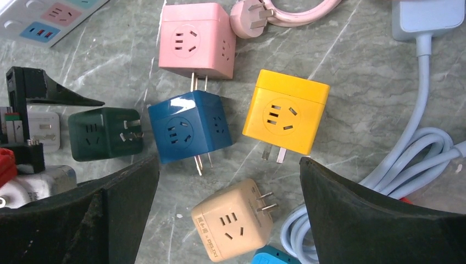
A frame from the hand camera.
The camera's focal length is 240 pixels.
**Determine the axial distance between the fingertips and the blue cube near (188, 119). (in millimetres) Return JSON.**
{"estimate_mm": 68}

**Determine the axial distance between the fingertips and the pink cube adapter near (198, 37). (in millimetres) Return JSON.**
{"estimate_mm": 122}

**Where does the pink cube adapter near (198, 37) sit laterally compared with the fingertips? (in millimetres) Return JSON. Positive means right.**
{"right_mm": -30}

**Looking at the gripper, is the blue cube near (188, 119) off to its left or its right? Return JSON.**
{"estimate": "left"}

